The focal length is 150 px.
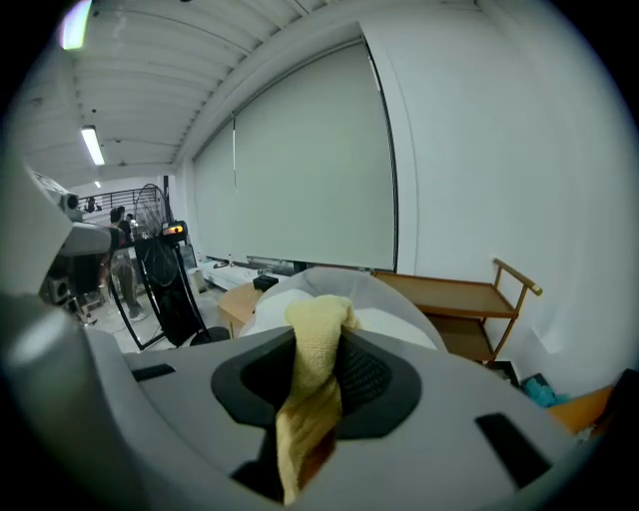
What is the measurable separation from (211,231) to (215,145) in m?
1.45

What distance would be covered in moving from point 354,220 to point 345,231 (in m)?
0.11

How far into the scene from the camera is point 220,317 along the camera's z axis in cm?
158.2

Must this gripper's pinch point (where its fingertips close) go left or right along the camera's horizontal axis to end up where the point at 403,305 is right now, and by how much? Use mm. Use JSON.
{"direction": "right", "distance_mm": 192}

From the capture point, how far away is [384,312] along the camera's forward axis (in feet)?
0.96

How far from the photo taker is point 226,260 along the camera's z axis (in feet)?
7.44

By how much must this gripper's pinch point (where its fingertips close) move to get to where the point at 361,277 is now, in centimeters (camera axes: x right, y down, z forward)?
(12.0, 1.9, 29.8)

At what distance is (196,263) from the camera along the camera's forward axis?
8.471 ft

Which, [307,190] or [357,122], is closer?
[357,122]

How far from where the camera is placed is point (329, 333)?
78 mm

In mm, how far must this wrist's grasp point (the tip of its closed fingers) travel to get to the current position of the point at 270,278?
1188

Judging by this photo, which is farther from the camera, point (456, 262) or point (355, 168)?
point (355, 168)

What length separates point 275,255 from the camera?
62.40 inches

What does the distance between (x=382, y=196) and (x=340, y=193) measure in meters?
0.31

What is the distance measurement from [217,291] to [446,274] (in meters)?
2.85

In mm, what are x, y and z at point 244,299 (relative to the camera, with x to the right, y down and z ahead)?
(-587, 368, 1050)

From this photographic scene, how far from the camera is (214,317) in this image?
1.58 metres

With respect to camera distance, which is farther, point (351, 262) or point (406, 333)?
point (351, 262)

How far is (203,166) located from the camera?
2108 mm

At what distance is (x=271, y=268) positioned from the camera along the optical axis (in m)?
1.72

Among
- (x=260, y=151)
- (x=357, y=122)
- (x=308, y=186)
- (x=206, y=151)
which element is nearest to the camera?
(x=357, y=122)

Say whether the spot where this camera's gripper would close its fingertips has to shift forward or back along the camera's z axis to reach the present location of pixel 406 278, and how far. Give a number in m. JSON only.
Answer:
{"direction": "forward", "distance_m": 0.629}

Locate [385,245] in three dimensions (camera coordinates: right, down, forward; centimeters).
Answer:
(45.0, -4.7, 99.9)

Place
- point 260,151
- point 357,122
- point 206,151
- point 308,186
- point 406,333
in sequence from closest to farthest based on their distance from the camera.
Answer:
point 406,333 → point 357,122 → point 308,186 → point 260,151 → point 206,151

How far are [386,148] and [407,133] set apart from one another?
0.816ft

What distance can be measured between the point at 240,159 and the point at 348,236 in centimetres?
163.7

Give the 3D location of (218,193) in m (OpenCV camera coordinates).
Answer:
(-1.571, -0.898, 1.958)
